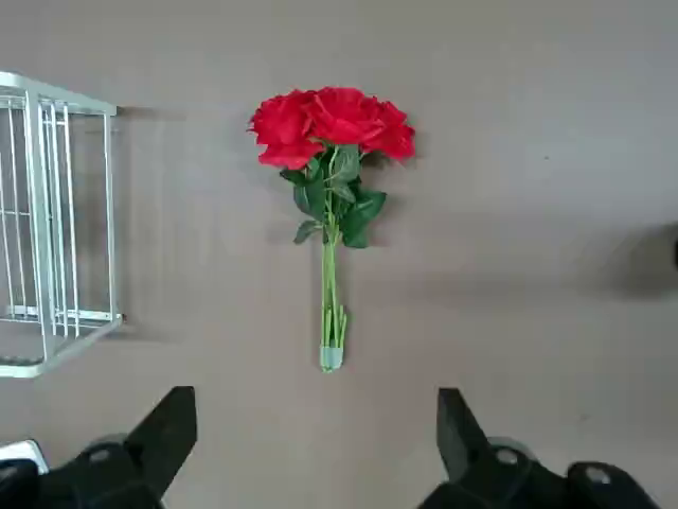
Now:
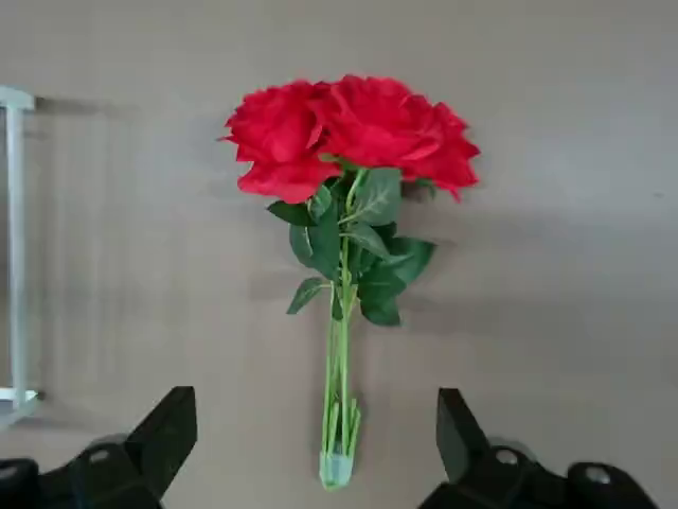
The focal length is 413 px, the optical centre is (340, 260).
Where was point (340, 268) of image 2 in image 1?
[327, 212]
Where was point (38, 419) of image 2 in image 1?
[124, 333]
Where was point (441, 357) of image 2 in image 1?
[401, 277]
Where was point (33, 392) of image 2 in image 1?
[119, 315]
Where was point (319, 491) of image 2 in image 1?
[319, 374]
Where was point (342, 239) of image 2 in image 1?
[327, 192]
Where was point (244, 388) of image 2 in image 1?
[265, 304]
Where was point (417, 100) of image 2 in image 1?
[369, 101]
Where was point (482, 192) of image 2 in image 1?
[422, 160]
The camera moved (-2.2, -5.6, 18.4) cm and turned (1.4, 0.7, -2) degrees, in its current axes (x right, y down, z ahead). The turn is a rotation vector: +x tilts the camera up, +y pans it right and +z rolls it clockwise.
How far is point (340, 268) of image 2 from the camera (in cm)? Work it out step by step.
Match in image 1: (327, 212)
Lens distortion: small
Corrected for the turn = (327, 212) rotated by (-1.4, -0.7, 2) degrees = (323, 222)
Shift in y = 222 - 268 = -46 px
Pixels from centre = 222 - 260 = -38 px
Depth = (focal length * move down - pixels from centre * move ahead) / shift = (413 * (-5.6) - (-38) * 18.4) / (-46) = (-2312.8 - (-699.2)) / (-46) = -1613.6 / (-46) = 35.1 cm
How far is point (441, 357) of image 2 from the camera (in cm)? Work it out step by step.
Match in image 1: (401, 277)
Lens distortion: small
Corrected for the turn = (401, 277) rotated by (-1.4, -0.7, 2) degrees = (395, 289)
Shift in y = 289 - 357 = -68 px
Pixels from centre = 289 - 260 = 29 px
Depth = (focal length * move down - pixels from centre * move ahead) / shift = (413 * (-5.6) - 29 * 18.4) / (-68) = (-2312.8 - 533.6) / (-68) = -2846.4 / (-68) = 41.9 cm
